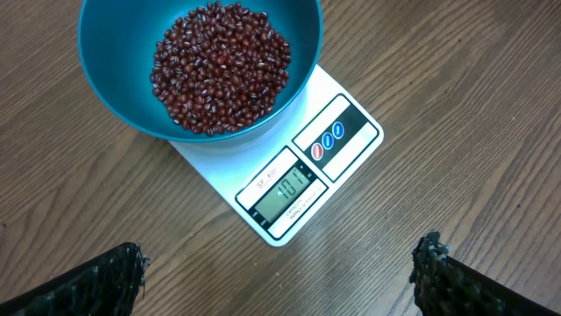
1. Please report the distance between the fingertips and the blue bowl at (124, 25). Say it as you would aloud.
Twenty-three centimetres.
2. Determine the axial distance between the fingertips and the scale at (279, 168). Say it as you would aloud.
Sixteen centimetres.
